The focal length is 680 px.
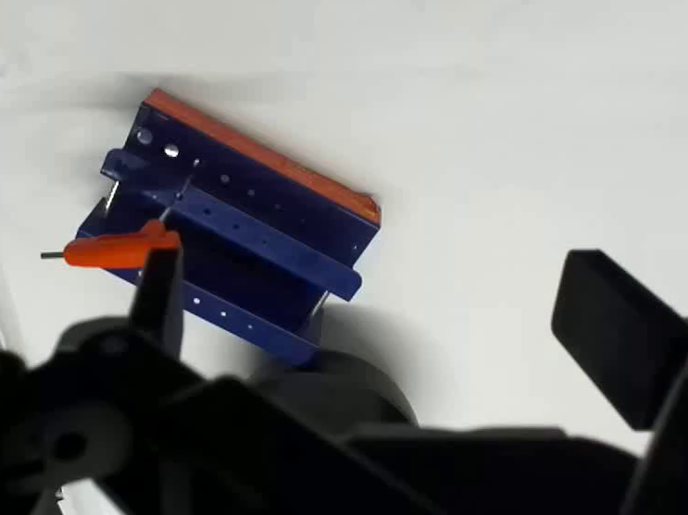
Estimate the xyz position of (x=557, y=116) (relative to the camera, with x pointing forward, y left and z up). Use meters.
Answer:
(0.474, -0.139, 0.093)

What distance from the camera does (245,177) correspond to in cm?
46.0

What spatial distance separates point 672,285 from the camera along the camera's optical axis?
533 mm

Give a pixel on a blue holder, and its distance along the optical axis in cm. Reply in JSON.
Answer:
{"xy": [256, 241], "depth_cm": 45.3}

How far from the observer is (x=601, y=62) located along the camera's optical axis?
456 millimetres

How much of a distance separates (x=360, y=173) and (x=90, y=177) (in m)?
0.205

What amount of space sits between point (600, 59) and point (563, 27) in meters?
0.034

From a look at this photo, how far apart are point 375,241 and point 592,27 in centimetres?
19.9

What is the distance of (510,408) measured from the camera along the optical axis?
1.946 feet

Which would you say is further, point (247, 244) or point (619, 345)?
point (247, 244)

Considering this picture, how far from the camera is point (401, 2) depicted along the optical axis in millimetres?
430

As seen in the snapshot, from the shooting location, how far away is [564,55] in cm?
45.2

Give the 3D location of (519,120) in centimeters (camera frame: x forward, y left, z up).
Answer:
(47.6, -11.6, 9.2)

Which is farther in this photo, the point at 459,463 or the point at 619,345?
the point at 619,345

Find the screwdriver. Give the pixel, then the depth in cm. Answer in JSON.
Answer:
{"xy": [118, 251], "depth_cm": 41.3}

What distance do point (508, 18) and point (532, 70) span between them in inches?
1.56

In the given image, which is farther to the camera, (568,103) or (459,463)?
(568,103)

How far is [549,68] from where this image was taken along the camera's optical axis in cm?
45.8

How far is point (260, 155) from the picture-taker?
1.518 feet
